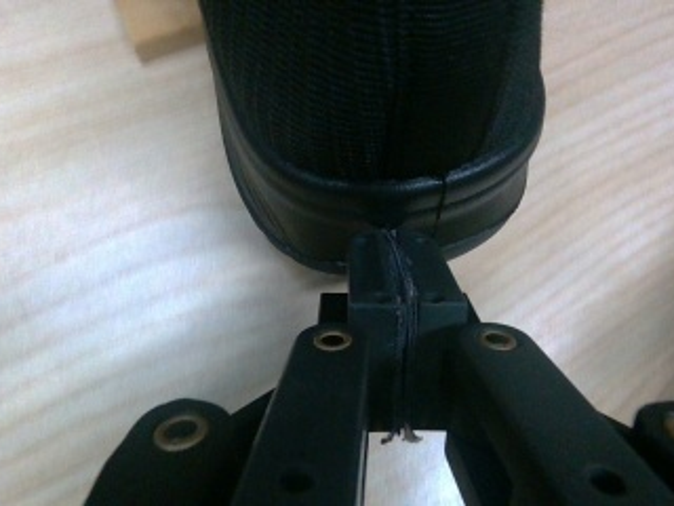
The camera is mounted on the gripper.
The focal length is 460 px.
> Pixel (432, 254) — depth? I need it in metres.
0.091 m
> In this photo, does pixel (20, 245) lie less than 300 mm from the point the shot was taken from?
Yep
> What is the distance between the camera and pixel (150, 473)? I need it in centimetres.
5.3 cm
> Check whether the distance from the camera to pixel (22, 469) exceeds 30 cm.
Nope
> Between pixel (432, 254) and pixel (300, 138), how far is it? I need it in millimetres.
35 mm
